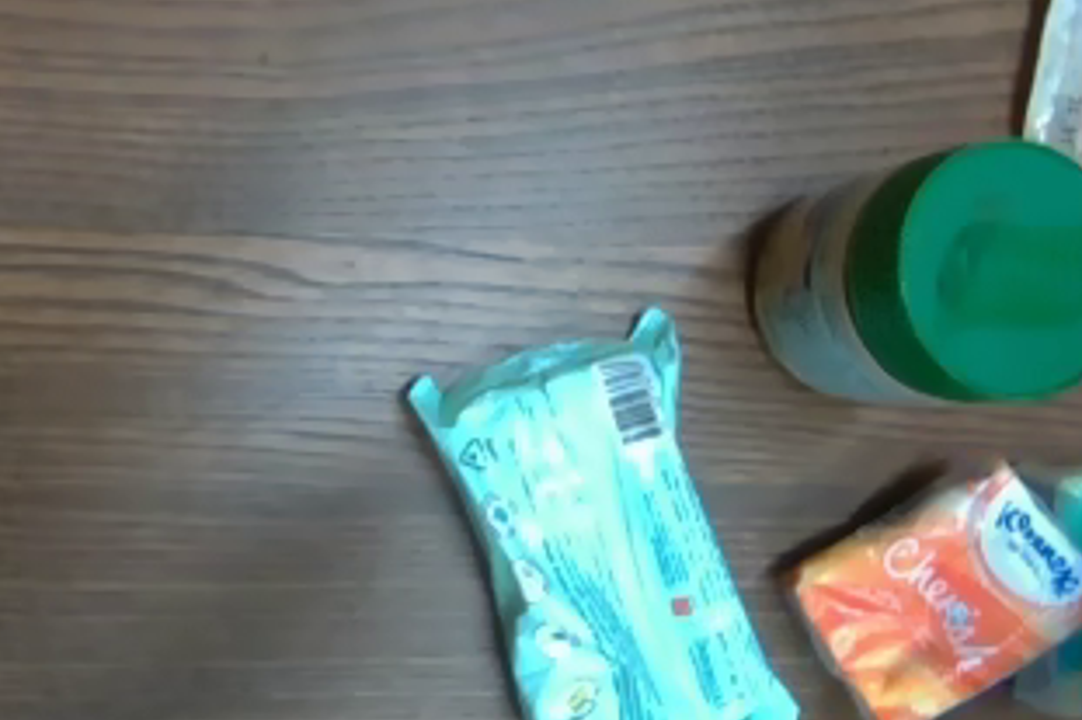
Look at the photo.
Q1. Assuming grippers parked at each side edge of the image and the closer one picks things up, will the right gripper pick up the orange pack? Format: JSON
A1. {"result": "yes"}

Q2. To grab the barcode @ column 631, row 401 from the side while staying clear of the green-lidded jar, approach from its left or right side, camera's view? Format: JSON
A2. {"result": "left"}

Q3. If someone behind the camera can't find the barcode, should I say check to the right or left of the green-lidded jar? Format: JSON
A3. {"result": "left"}

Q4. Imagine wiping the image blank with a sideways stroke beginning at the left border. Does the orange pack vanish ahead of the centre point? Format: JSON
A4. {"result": "no"}

